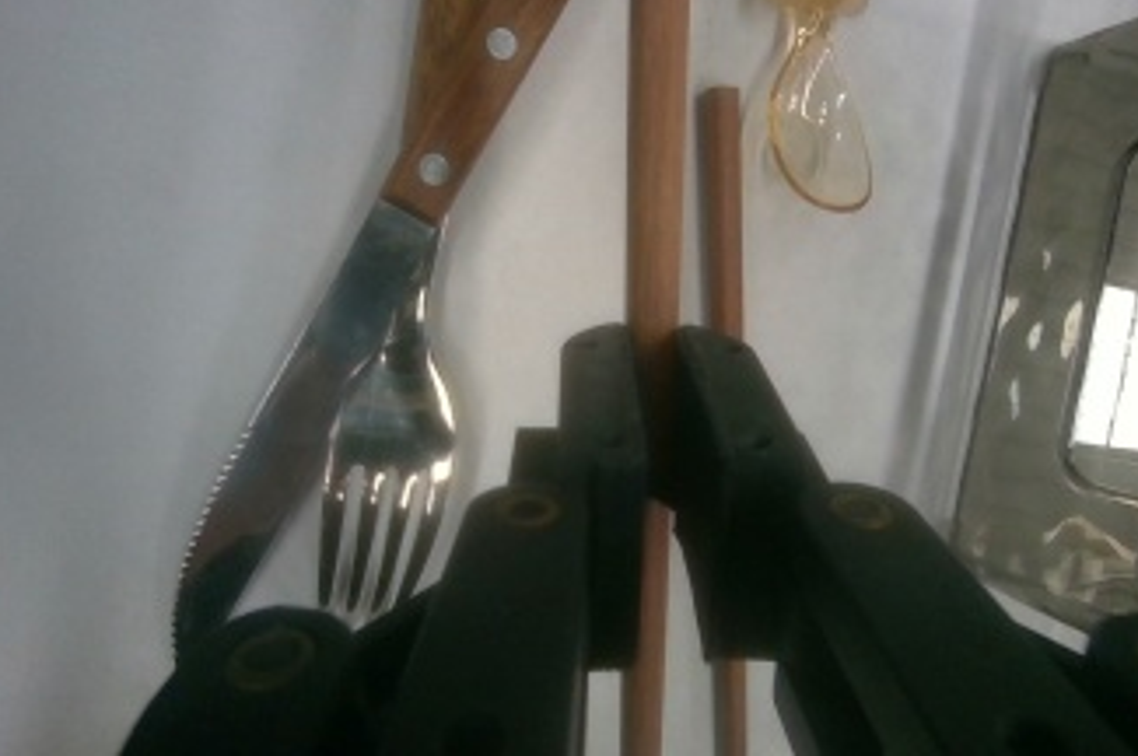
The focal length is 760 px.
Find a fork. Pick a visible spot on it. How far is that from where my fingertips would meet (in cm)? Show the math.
Where the fingertips would meet: at (643, 381), depth ≈ 11.2 cm
Fork: at (386, 484), depth ≈ 15.2 cm
Forward = object depth − fingertip depth = 15.2 − 11.2 = 4.0 cm
Right of the fingertips ≈ -4.8 cm
Down from the fingertips ≈ 2.3 cm
Distance = √(forward² + right² + down²) = √(4.0² + (-4.8)² + 2.3²) = 6.7 cm
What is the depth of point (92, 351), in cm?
14.9
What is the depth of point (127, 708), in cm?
15.6
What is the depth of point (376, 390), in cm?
15.1
